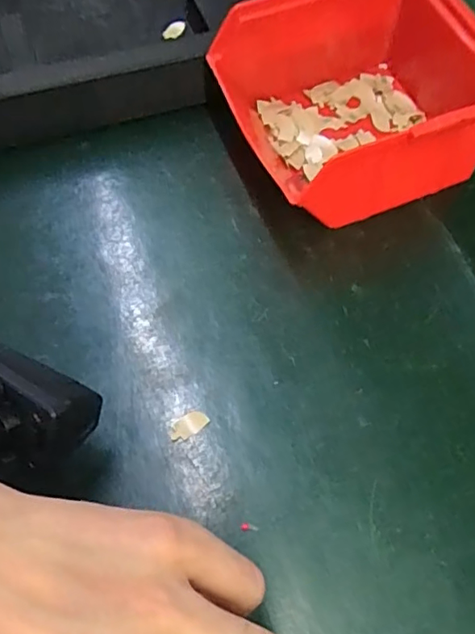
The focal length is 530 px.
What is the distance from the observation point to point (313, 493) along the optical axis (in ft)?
0.768

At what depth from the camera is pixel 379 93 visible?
1.130 ft

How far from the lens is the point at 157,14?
37.0 cm

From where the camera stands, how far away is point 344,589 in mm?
216

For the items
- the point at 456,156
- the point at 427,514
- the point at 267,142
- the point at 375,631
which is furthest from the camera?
the point at 267,142

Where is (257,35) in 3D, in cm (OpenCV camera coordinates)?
(1.2, -15.8, 31.1)

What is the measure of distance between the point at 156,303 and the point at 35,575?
16.2 centimetres

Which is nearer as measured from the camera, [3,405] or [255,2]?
[3,405]

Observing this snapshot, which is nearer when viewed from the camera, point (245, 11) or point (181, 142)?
point (245, 11)

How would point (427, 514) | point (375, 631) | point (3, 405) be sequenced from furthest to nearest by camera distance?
point (427, 514) > point (375, 631) > point (3, 405)

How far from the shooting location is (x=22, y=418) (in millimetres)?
187

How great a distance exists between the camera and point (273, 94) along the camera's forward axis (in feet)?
1.152

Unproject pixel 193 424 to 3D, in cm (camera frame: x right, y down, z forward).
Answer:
(-2.1, 5.1, 25.0)

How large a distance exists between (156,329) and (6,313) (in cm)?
7.7

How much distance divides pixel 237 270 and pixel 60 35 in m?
0.212

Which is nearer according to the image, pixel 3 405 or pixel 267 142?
pixel 3 405

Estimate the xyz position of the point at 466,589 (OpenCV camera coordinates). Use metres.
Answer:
(0.099, 0.117, 0.217)

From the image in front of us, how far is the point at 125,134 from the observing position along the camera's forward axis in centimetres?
34.4

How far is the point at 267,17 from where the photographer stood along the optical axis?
30.4 centimetres

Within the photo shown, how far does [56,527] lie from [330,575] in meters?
0.123

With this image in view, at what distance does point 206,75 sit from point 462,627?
31.9 centimetres

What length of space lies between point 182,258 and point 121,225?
1.63 inches

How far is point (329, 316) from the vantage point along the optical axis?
0.923 ft
